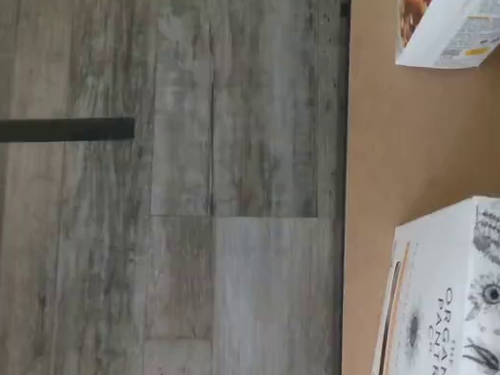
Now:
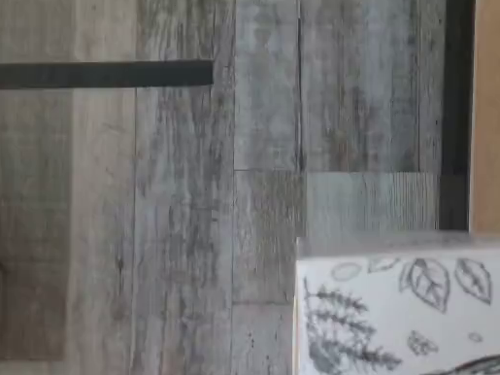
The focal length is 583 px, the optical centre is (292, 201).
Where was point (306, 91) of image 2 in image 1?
[217, 145]
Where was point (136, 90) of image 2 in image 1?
[65, 144]
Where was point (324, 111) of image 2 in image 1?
[233, 163]
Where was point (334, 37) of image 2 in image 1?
[242, 99]
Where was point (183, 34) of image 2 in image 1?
[109, 95]
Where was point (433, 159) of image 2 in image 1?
[330, 206]
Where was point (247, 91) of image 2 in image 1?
[164, 145]
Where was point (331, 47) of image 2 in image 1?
[240, 107]
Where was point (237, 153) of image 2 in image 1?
[153, 200]
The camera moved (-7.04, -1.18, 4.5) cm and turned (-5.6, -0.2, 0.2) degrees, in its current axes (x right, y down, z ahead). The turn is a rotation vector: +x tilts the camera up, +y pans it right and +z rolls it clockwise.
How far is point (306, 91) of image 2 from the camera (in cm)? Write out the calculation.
In image 1: (217, 145)
Lens distortion: small
Without the rotation = (217, 145) rotated by (5.6, 0.2, -0.2) degrees = (218, 87)
Disparity in x = 218 - 306 = -88 px
Pixels from centre = 218 - 292 = -74 px
Depth = (focal length * move right - pixels from centre * move ahead) / disparity = (583 * (-7.04) - (-74) * 4.5) / (-88) = (-4104.32 - (-333)) / (-88) = -3771.32 / (-88) = 42.9 cm
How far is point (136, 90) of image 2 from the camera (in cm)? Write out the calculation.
In image 1: (65, 144)
Lens distortion: small
Without the rotation = (65, 144) rotated by (5.6, 0.2, -0.2) degrees = (64, 87)
Disparity in x = 64 - 136 = -72 px
Pixels from centre = 64 - 292 = -228 px
Depth = (focal length * move right - pixels from centre * move ahead) / disparity = (583 * (-7.04) - (-228) * 4.5) / (-72) = (-4104.32 - (-1026)) / (-72) = -3078.32 / (-72) = 42.8 cm
